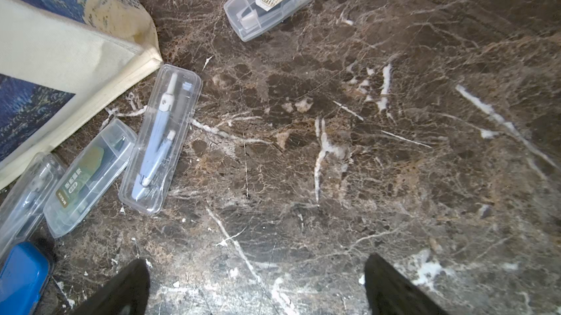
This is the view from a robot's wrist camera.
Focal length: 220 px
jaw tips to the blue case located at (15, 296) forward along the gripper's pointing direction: 8.0 cm
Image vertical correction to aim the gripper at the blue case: down
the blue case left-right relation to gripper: left
